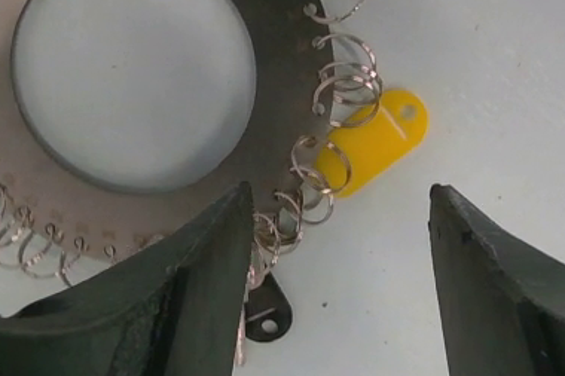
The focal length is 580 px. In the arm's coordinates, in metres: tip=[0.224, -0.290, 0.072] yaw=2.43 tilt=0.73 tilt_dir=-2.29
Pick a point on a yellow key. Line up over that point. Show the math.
Yellow key: pixel (370, 141)
Going straight down, the gripper lands at: (339, 156)
Offset right in the picture ≈ 0.012 m
Offset up in the picture ≈ 0.005 m
Picture right, in the arm's axes = (cos(yaw), sin(yaw)) = (cos(2.43), sin(2.43)) = (-0.757, 0.653)
Picture up, in the arm's axes = (-sin(yaw), cos(yaw)) = (-0.653, -0.757)
Move = offset right · picture right + offset up · picture up = 0.012 · (-0.757, 0.653) + 0.005 · (-0.653, -0.757) = (-0.012, 0.004) m
Goal = tip + move = (0.224, -0.290) + (-0.012, 0.004) = (0.212, -0.286) m
Distance to move = √((-0.012)² + 0.004²) = 0.013 m
Already lined up (within 0.02 m)? 0.013 < 0.02, so yes
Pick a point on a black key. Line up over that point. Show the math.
Black key: pixel (263, 317)
Going straight down, the gripper lands at: (339, 156)
Offset right in the picture ≈ -0.030 m
Offset up in the picture ≈ -0.064 m
Picture right, in the arm's axes = (cos(yaw), sin(yaw)) = (cos(2.43), sin(2.43)) = (-0.757, 0.653)
Picture up, in the arm's axes = (-sin(yaw), cos(yaw)) = (-0.653, -0.757)
Move = offset right · picture right + offset up · picture up = -0.030 · (-0.757, 0.653) + (-0.064) · (-0.653, -0.757) = (0.065, 0.029) m
Goal = tip + move = (0.224, -0.290) + (0.065, 0.029) = (0.289, -0.261) m
Distance to move = √(0.065² + 0.029²) = 0.071 m
Already lined up (within 0.02 m)? 0.071 ≥ 0.02, so no
